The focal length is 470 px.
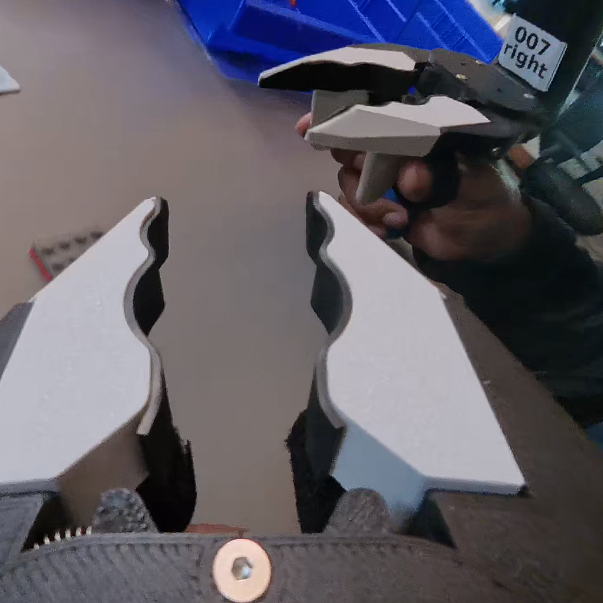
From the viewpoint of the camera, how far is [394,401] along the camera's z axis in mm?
78

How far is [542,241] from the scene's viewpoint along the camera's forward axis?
34.1 centimetres

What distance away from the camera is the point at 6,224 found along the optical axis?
181mm

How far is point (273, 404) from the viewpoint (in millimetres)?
229

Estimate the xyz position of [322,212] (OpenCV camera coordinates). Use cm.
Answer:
(0.4, -2.4, 12.3)

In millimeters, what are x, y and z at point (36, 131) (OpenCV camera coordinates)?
(-132, -85, 211)

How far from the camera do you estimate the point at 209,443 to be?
0.649 ft

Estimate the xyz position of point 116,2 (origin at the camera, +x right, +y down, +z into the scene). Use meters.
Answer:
(-0.136, -0.219, 0.307)

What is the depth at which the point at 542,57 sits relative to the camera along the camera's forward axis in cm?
26.8

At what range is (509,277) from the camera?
353 millimetres

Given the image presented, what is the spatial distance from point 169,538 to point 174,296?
175 millimetres

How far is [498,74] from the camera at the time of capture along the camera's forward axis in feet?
0.944

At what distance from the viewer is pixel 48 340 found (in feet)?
0.262
